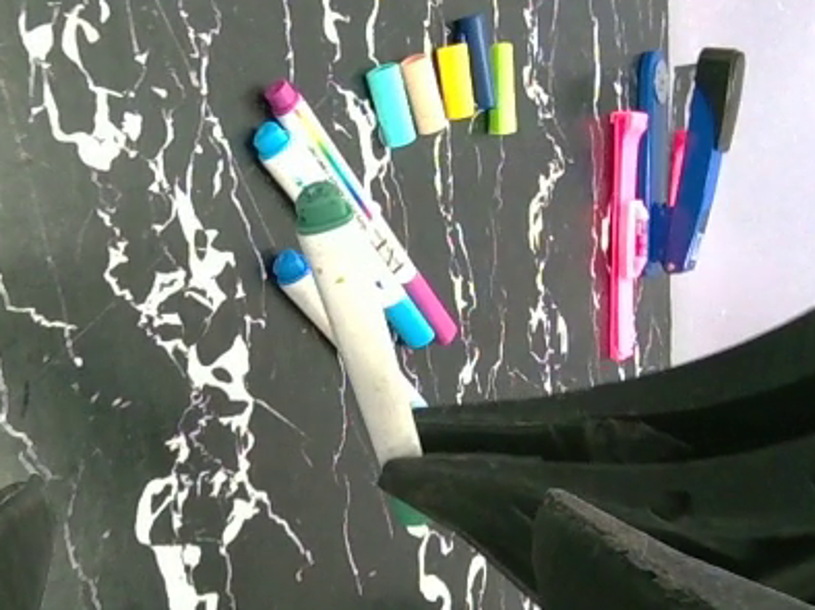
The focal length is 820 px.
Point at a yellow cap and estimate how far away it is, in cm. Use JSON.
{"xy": [451, 58], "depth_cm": 34.7}
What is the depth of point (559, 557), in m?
0.133
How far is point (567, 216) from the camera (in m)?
0.472
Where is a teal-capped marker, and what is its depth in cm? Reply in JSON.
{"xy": [383, 79], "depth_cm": 31.1}
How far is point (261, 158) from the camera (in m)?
0.268
